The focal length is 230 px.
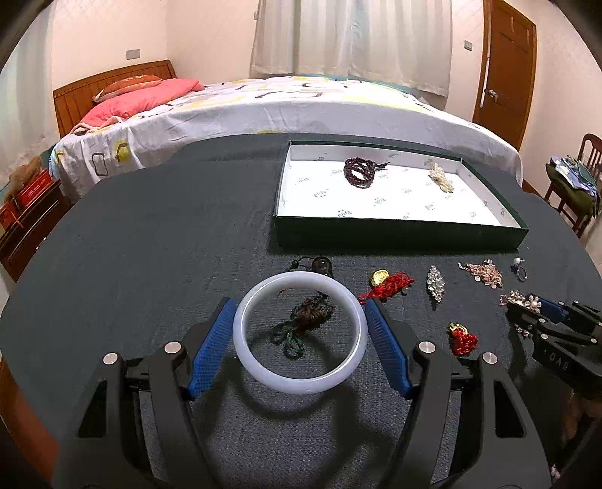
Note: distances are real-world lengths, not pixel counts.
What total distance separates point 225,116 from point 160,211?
16.51 inches

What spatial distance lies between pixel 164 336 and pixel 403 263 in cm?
21.9

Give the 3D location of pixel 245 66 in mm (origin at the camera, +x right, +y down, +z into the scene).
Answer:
(-486, -1522, 1537)

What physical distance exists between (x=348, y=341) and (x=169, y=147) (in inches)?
28.29

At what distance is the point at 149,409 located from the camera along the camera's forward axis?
104 millimetres

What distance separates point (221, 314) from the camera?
97mm

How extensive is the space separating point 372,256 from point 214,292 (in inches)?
5.78

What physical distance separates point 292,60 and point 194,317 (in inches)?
78.93

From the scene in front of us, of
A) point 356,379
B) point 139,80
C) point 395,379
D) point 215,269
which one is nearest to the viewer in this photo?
point 395,379

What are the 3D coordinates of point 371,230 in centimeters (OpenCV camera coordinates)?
(6.3, -1.1, 20.4)

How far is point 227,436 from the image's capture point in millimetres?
100

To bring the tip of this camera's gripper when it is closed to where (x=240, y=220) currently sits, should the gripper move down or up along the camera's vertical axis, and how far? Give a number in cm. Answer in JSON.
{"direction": "up", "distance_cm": 5.9}

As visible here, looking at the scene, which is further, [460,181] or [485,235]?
[460,181]

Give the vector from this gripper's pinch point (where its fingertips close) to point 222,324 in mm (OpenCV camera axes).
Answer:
(-35, 2, -35)

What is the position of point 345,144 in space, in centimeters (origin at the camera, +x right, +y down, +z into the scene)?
(7.2, -16.1, 35.2)

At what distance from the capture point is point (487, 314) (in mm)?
157

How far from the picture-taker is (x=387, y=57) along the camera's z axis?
1.294 m

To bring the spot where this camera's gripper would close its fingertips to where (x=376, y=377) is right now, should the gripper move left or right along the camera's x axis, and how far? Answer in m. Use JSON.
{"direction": "right", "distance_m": 0.051}

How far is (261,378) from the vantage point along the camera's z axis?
8.9 cm

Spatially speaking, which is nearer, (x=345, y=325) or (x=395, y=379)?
(x=395, y=379)

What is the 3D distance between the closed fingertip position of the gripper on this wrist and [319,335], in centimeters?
4.3

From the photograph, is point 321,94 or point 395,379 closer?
point 395,379

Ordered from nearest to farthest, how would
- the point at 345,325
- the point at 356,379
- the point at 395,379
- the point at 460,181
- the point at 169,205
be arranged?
the point at 395,379
the point at 356,379
the point at 345,325
the point at 169,205
the point at 460,181

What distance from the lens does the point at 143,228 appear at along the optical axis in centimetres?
24.5

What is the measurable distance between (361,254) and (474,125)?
0.793m

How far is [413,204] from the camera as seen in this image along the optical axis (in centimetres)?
27.9

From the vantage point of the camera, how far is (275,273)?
0.654 ft
